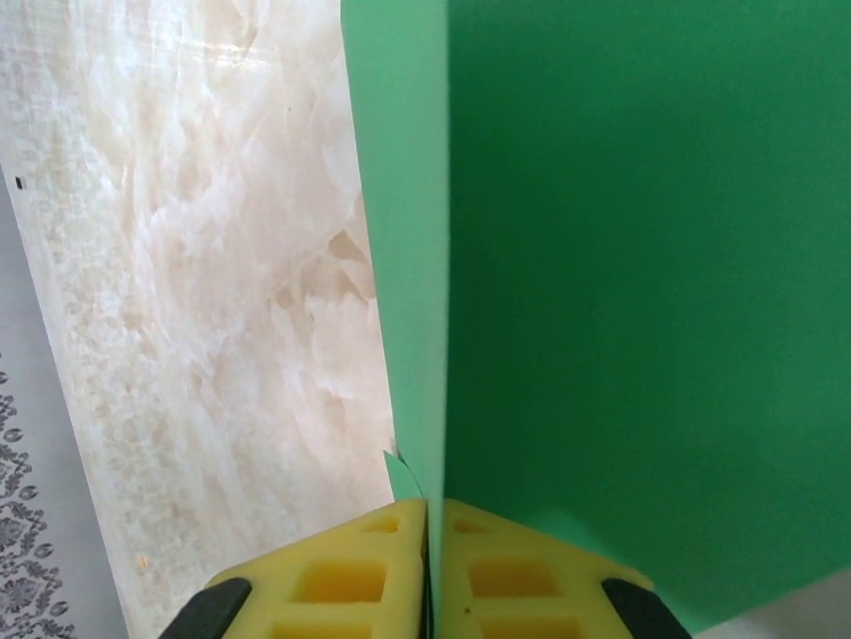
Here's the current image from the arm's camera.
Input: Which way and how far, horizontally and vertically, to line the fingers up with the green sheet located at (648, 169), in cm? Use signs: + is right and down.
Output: (+3.4, -5.9)
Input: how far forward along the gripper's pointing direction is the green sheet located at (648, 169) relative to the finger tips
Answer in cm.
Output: 1.4
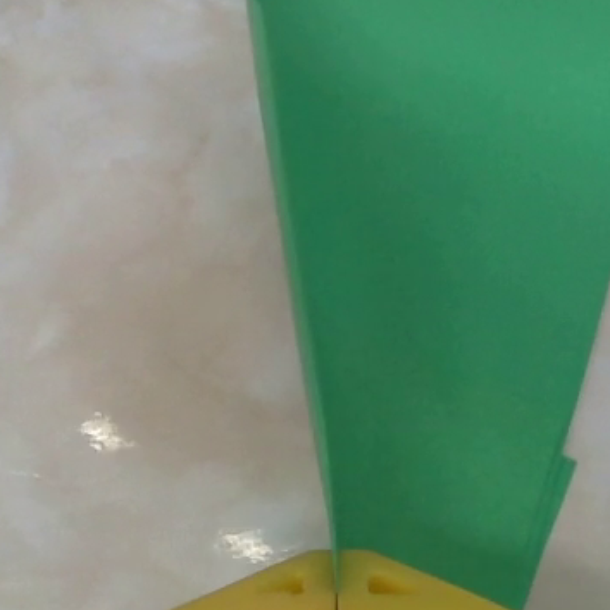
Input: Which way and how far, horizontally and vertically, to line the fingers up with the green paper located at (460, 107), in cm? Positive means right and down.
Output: (+2.6, -5.3)
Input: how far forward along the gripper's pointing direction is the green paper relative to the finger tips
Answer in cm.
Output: 7.9
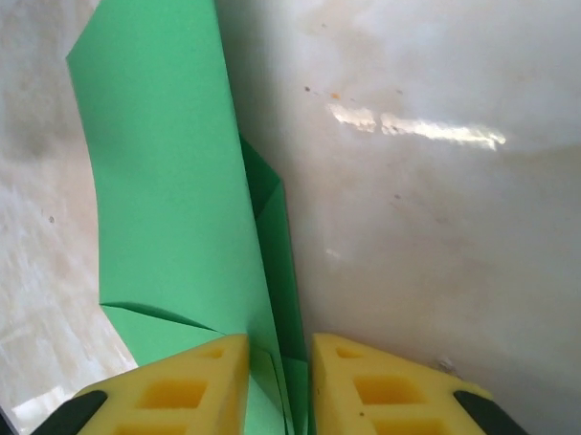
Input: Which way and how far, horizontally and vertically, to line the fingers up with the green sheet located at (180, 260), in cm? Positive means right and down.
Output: (-3.2, -0.7)
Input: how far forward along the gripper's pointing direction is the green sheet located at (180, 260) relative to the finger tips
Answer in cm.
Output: 3.1
